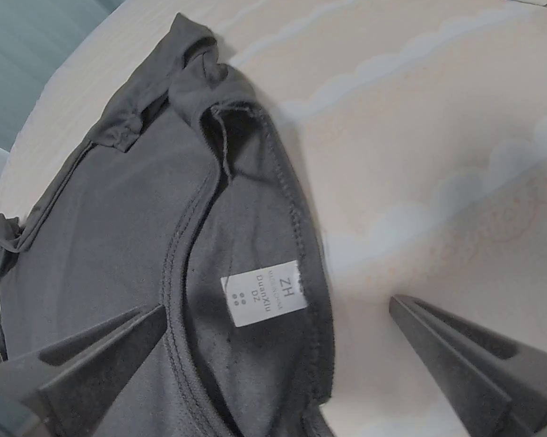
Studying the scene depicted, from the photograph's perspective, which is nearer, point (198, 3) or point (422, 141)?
point (422, 141)

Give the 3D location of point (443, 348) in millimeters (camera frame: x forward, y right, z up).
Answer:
(56, 46, -37)

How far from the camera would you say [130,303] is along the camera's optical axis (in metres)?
0.13

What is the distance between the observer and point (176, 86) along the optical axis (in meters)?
0.14

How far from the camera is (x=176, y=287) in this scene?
0.12m

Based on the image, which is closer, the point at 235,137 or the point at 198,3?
the point at 235,137

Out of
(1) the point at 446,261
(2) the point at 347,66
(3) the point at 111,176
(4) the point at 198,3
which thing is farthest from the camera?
(4) the point at 198,3

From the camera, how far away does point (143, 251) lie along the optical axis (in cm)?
13.6

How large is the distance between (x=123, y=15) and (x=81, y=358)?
0.89 metres

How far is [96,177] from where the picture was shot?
0.19 metres

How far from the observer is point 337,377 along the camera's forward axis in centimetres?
8.3

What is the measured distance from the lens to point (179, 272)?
4.58 inches

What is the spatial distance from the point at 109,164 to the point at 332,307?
0.669ft

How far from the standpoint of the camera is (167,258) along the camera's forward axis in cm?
12.3

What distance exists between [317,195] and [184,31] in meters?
0.17

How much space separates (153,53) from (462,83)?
9.26 inches

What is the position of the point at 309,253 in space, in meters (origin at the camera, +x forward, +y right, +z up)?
(0.095, 0.014, -0.014)

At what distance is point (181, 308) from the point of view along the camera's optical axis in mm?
111

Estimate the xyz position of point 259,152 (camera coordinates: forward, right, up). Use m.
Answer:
(0.114, -0.007, 0.031)

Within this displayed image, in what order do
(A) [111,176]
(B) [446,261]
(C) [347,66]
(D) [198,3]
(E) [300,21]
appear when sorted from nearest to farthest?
1. (B) [446,261]
2. (C) [347,66]
3. (E) [300,21]
4. (A) [111,176]
5. (D) [198,3]

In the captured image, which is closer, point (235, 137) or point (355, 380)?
point (355, 380)

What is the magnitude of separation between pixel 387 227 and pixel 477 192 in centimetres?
3.9

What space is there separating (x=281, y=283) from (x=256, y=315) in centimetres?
1.6
